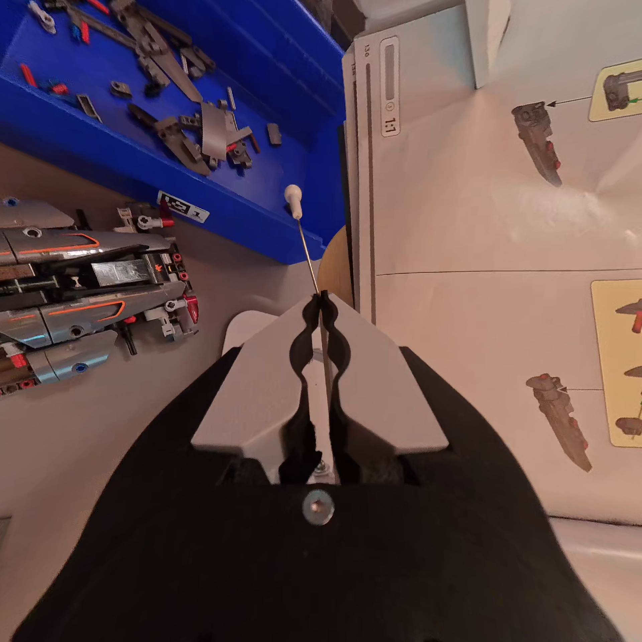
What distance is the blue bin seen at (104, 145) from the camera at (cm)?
Around 16.8 cm.
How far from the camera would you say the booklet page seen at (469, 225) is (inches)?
Looks like 5.5 in.
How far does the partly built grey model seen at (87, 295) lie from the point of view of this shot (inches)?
About 6.9 in from the camera.
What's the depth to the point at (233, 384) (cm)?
I'd estimate 7.9 cm.
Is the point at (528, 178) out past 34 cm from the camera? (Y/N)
N
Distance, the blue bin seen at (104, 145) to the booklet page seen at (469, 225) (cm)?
22.2 cm or so.
